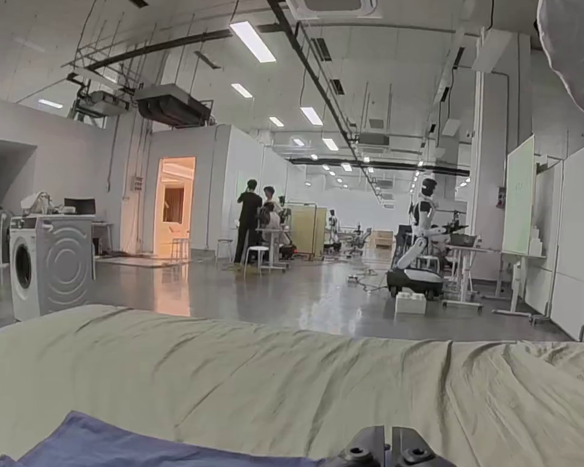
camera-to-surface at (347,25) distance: 6.21 metres
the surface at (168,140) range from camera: 7.90 metres
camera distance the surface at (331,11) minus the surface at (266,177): -4.94 metres
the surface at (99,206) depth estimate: 7.46 metres
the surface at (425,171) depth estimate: 7.38 metres
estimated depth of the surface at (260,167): 8.33 metres
